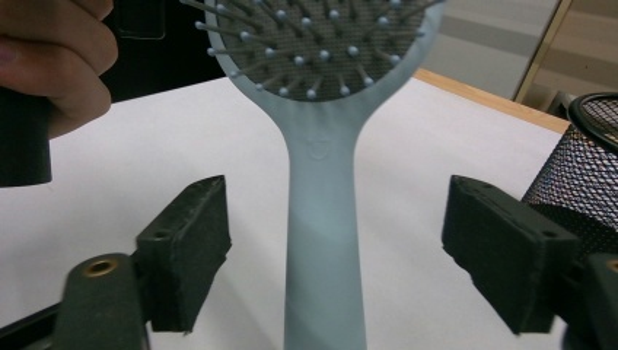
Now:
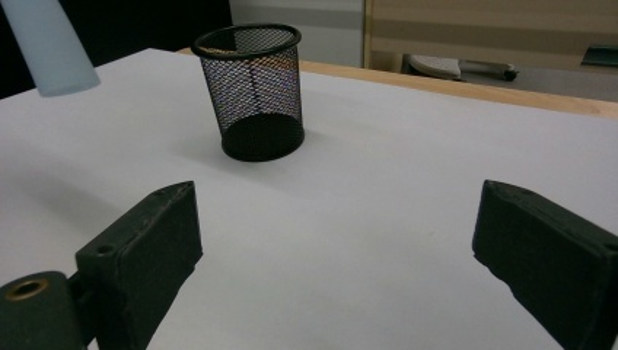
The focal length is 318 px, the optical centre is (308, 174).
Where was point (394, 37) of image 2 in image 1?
[571, 74]
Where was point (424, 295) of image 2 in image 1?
out of view
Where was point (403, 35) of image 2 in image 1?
[584, 75]
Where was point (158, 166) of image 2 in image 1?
[426, 254]
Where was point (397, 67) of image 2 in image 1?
[545, 105]
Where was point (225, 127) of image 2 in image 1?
hidden
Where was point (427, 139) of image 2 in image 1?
out of view
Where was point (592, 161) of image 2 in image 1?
out of view
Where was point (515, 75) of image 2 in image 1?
out of view
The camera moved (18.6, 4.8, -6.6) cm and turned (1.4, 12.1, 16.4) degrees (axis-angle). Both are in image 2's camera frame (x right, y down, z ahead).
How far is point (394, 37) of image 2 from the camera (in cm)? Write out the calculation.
Match in image 1: (571, 74)
Lens distortion: small
Corrected for the turn = (571, 74) rotated by (-1.4, -12.1, -16.4) degrees = (442, 42)
Shift in x = 442 − 394 = 48 px
Pixels from centre = 442 − 308 = 134 px
Depth = (focal length × move right − pixels from centre × move ahead) / shift = (318 × 18.6 − 134 × (-6.6)) / 48 = (5914.8 − (-884.4)) / 48 = 6799.2 / 48 = 141.7 cm
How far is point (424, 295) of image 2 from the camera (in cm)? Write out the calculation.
Match in image 1: out of view, so can't triangulate
Depth ≈ 17.8 cm
